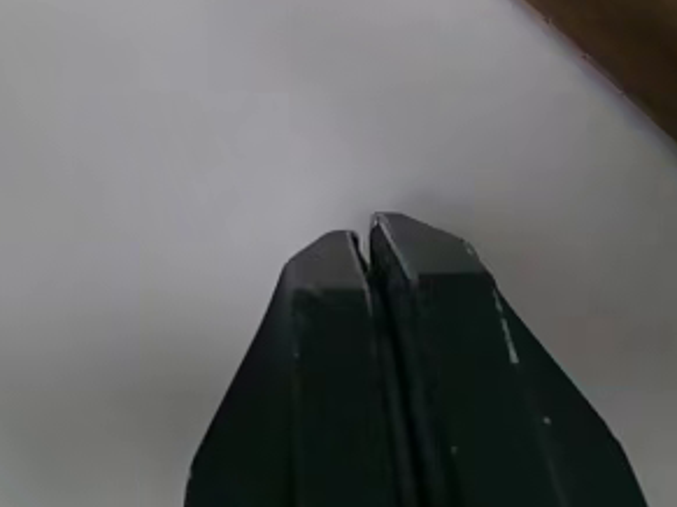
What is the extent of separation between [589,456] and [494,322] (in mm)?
12

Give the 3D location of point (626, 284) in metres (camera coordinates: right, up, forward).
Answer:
(0.036, -0.004, 0.117)

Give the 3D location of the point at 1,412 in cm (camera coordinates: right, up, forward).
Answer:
(-3.8, -1.8, 10.2)

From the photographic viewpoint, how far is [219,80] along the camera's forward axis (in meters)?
0.121

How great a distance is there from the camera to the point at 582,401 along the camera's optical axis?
7.0cm

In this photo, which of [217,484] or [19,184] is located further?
[19,184]

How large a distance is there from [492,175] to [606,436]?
57 millimetres

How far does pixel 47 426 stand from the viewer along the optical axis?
10.1 cm

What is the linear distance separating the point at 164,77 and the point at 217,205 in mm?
20

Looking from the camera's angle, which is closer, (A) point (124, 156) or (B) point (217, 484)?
(B) point (217, 484)

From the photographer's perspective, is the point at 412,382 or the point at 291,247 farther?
the point at 291,247

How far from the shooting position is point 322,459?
0.062m

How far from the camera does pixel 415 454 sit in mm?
66

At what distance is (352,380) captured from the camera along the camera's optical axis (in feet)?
0.223

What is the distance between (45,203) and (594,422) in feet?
0.241

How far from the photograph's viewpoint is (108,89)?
0.119 meters

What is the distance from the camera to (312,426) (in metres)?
0.064

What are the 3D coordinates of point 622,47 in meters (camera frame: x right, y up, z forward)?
(0.038, 0.028, 0.124)

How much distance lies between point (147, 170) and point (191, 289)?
0.057ft

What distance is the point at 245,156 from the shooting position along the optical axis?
0.118m
